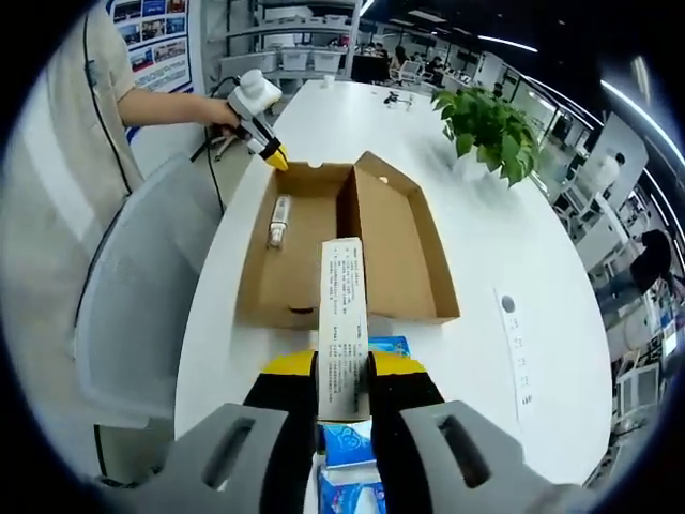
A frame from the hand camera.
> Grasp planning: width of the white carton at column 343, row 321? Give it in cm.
2.8 cm
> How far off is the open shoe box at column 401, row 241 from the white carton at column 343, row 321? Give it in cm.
27.7 cm
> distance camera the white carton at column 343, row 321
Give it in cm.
12.7 cm
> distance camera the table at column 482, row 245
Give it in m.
0.457 m
